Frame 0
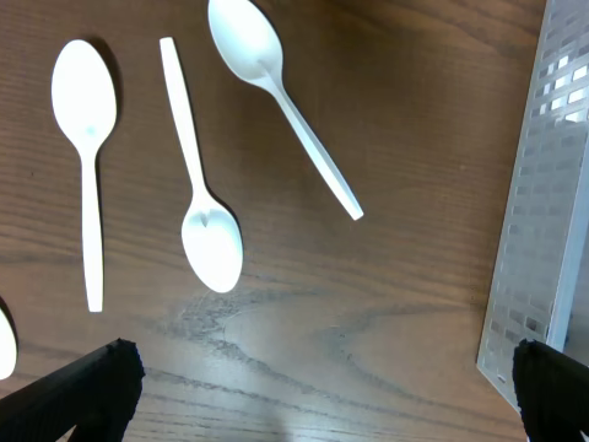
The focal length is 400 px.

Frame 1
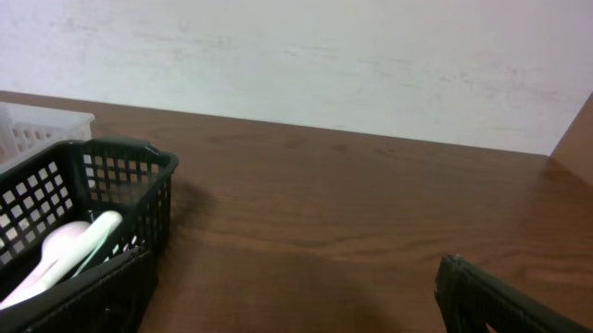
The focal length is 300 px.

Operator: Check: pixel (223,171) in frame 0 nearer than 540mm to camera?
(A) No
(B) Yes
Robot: (B) Yes
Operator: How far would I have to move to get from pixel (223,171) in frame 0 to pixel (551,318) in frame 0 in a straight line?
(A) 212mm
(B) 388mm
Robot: (A) 212mm
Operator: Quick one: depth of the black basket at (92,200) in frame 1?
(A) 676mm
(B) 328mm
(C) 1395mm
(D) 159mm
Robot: (B) 328mm
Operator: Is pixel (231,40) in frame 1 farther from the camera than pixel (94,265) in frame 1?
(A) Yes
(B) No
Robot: (A) Yes
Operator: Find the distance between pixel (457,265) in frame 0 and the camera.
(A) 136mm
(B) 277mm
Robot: (B) 277mm
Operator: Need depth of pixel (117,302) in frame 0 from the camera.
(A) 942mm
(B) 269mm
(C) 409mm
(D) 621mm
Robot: (B) 269mm
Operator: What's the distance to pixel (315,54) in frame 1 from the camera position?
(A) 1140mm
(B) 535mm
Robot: (B) 535mm
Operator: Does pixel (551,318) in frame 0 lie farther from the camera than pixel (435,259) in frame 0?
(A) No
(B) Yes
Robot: (A) No
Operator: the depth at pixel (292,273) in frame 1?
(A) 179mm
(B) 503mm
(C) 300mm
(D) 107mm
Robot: (C) 300mm
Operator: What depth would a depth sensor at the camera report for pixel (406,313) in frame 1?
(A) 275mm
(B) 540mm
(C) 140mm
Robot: (A) 275mm
